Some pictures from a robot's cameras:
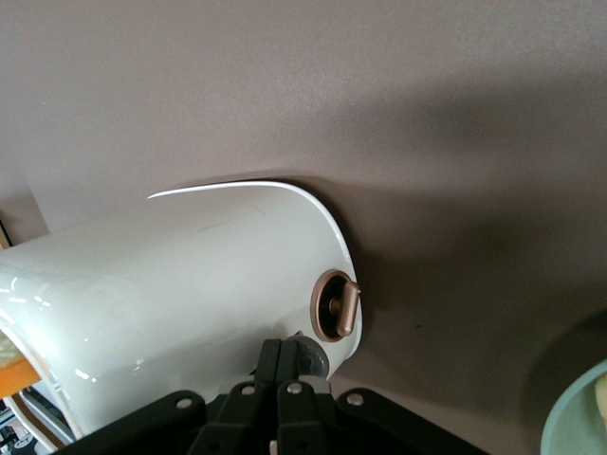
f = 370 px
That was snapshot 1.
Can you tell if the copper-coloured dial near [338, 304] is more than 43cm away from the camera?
Nope.
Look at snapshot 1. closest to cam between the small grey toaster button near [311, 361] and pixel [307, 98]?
The small grey toaster button near [311, 361].
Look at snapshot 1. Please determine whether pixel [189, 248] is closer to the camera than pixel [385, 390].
Yep.
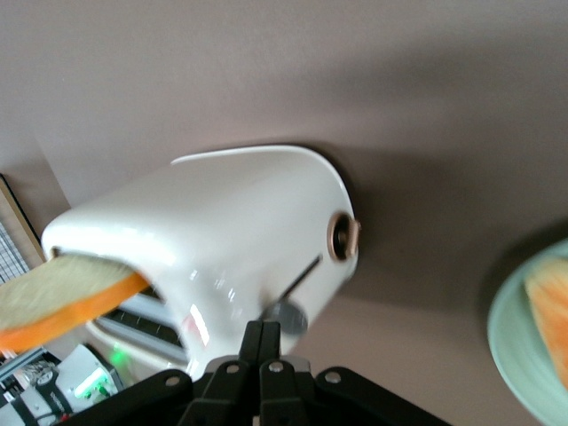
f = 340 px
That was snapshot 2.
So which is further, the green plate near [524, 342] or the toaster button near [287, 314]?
The green plate.
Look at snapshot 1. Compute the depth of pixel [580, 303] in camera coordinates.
16.6cm.
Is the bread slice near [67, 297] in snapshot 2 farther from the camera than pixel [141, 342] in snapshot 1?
Yep.
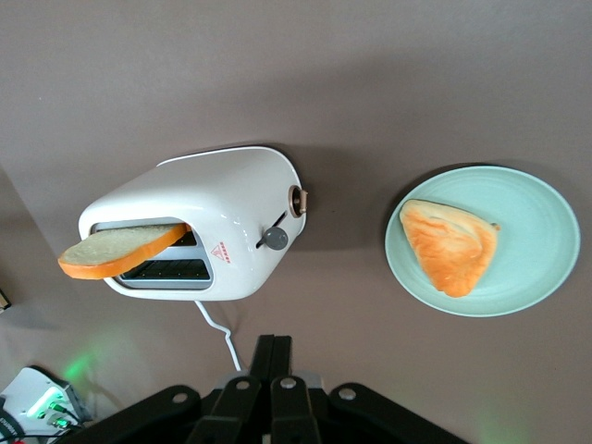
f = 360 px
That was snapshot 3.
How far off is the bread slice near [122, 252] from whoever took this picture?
32.0cm.
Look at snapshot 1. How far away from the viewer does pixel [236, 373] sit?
15.4cm.
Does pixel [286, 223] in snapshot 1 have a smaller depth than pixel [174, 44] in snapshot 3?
Yep.
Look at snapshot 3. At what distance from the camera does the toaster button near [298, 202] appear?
42.3cm.
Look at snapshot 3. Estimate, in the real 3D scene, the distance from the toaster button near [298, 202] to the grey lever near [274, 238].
9.6cm.
